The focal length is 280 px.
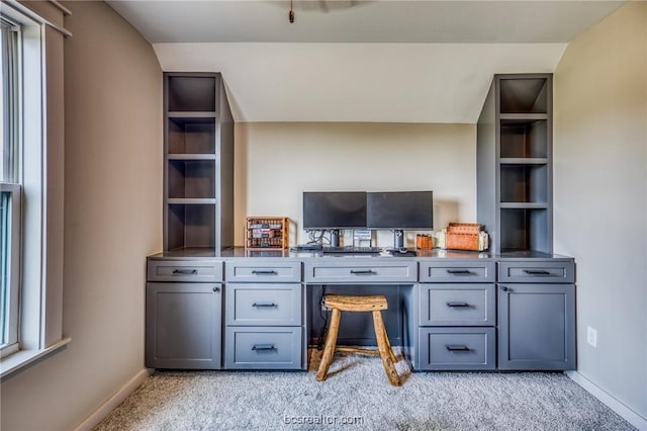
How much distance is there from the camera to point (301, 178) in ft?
8.69

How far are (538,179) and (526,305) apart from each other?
106 cm

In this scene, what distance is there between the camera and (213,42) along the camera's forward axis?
2.09 m

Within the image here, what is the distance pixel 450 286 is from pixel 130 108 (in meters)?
2.58

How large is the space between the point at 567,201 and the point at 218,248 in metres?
2.70

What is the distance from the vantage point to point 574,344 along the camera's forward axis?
1.99 meters

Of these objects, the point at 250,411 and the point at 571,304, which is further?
the point at 571,304

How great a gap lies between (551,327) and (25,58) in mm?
3478

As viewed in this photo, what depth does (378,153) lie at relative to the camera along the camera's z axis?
8.68 ft

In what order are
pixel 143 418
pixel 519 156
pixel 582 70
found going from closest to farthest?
pixel 143 418
pixel 582 70
pixel 519 156

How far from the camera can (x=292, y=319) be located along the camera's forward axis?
2033 mm

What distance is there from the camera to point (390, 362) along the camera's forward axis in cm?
198

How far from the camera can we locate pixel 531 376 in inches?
79.4

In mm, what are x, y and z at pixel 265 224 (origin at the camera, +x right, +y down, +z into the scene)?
(-517, 76, 2479)

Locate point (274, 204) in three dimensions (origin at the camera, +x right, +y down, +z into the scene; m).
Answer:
(-0.47, -0.10, 2.65)

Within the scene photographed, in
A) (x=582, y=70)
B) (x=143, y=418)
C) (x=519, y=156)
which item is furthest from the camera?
(x=519, y=156)

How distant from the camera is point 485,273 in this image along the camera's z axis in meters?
2.03

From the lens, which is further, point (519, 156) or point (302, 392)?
point (519, 156)

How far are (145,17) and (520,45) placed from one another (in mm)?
2666

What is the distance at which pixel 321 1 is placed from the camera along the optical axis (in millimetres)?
1704

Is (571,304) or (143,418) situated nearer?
(143,418)

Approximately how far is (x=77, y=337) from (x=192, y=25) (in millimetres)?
2044

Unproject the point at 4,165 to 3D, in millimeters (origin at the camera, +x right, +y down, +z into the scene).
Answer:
(-1455, -228, 1271)
